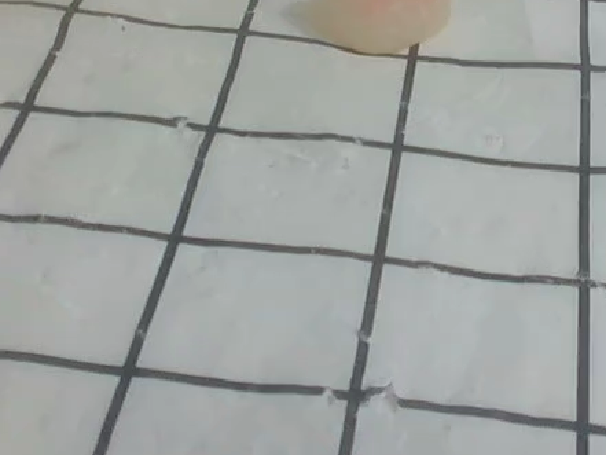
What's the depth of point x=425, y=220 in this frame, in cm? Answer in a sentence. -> I'd say 30.2 cm.
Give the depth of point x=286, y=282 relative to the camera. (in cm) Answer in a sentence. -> The depth is 28.9 cm.
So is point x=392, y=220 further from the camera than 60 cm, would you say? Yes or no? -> No.
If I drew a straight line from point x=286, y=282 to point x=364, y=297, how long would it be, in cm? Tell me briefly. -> Best guess: 1.9 cm.
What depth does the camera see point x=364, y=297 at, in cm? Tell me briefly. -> 28.5 cm from the camera.
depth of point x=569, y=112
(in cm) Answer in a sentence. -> It's roughly 33.1 cm from the lens.
